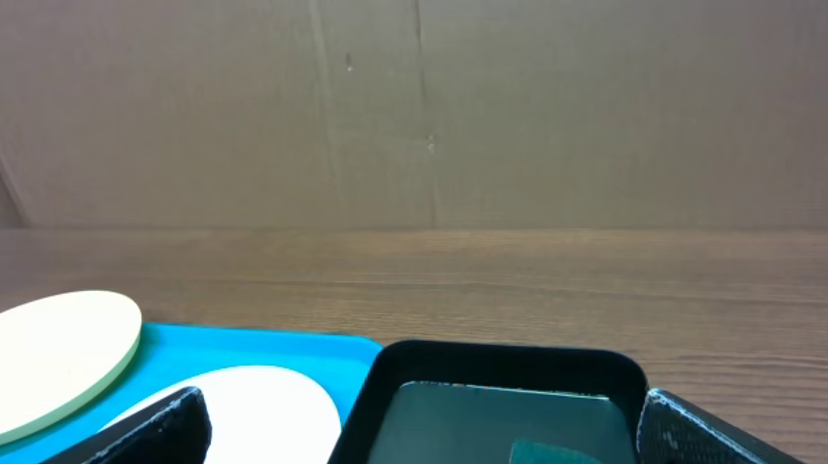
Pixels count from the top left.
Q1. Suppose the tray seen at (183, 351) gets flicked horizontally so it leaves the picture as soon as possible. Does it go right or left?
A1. left

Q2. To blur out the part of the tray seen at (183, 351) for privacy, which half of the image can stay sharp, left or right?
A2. right

